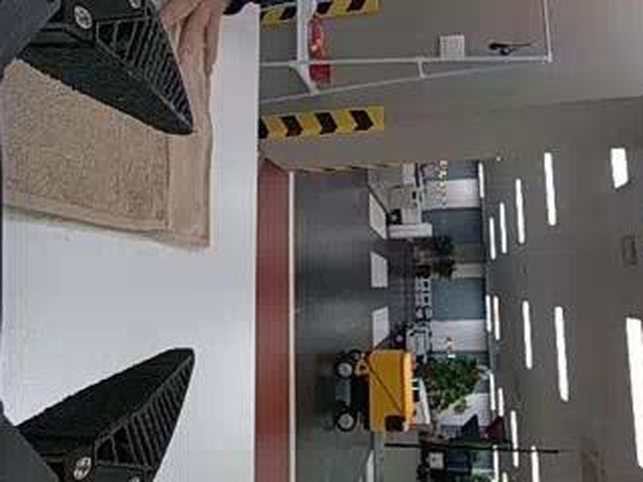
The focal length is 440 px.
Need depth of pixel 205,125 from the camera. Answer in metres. 0.49 metres.
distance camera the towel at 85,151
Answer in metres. 0.33 metres.
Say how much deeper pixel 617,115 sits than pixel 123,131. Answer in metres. 1.71 metres.
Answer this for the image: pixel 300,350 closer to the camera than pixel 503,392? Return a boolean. True
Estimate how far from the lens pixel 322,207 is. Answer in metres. 4.18 metres.
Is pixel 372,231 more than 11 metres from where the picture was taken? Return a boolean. False
